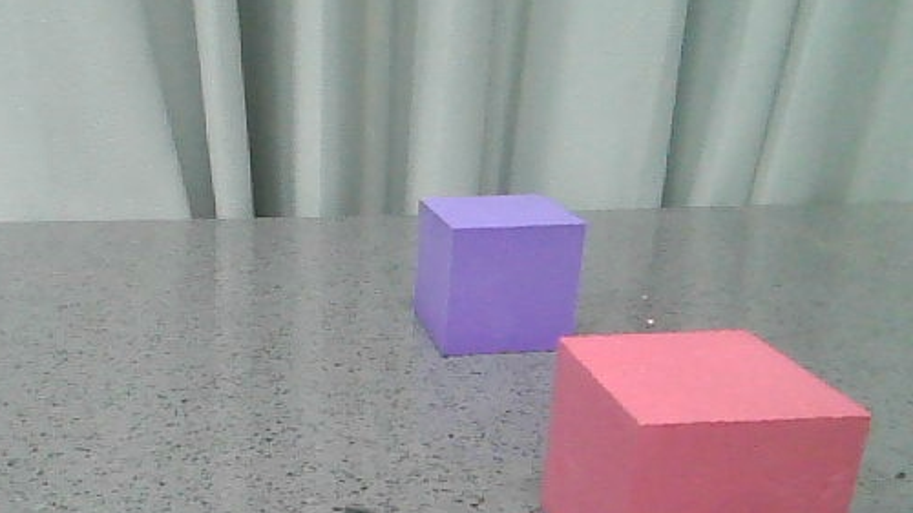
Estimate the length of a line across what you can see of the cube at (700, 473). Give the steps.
True size ≈ 8.5 cm
Edge pixels: (545, 479), (857, 468)
Apparent size = √((857 - 545)² + (479 - 468)²) = 312 px
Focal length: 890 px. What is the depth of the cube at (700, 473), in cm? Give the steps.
Depth = focal length · true size / apparent size = 890 · 8.5 / 312 = 24.2 cm
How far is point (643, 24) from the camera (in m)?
0.625
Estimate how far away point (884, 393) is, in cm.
37.2
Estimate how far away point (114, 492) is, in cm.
29.8
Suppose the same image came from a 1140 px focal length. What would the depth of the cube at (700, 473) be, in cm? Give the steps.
Depth = focal length · true size / apparent size = 1140 · 8.5 / 312 = 31.1 cm
